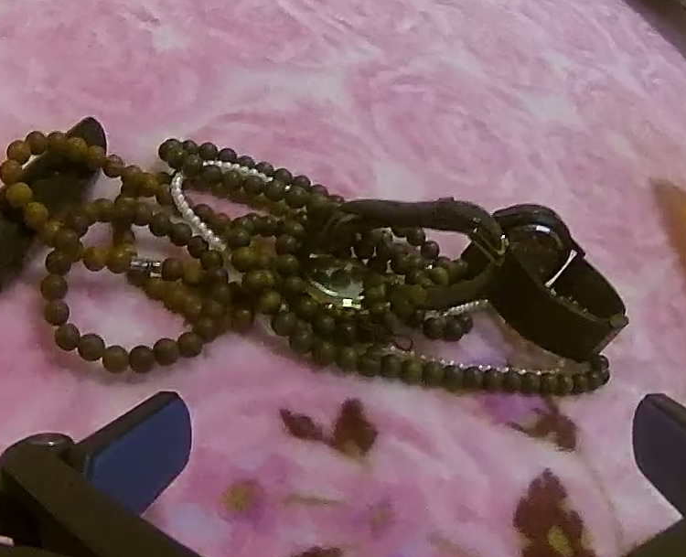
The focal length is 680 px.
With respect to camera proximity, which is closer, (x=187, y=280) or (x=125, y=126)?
(x=187, y=280)

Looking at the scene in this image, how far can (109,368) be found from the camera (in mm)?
184

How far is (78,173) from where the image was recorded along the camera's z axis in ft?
0.73

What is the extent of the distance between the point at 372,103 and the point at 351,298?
6.52 inches

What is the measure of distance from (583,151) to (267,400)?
0.29 metres

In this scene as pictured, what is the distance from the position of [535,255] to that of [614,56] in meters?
0.38

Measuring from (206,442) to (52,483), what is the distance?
103 millimetres

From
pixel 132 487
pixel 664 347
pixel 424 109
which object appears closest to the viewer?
pixel 132 487

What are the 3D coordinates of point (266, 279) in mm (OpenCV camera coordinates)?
(-25, 0, 219)

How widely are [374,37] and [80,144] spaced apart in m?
0.25

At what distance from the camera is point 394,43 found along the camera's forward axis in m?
0.42

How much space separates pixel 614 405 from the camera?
25.4cm

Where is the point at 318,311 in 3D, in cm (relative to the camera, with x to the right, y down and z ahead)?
(-0.8, 1.1, 22.3)

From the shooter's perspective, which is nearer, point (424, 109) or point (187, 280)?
point (187, 280)

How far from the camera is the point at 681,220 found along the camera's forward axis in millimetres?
392

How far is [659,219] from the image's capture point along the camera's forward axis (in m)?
0.38

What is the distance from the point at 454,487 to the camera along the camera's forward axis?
0.20 m

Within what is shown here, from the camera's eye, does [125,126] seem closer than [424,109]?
Yes

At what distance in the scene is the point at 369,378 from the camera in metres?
0.22

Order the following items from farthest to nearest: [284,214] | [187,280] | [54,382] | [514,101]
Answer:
1. [514,101]
2. [284,214]
3. [187,280]
4. [54,382]

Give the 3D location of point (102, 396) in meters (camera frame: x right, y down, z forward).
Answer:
(-0.068, 0.034, 0.182)

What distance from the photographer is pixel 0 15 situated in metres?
0.29

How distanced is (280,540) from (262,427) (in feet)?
0.12
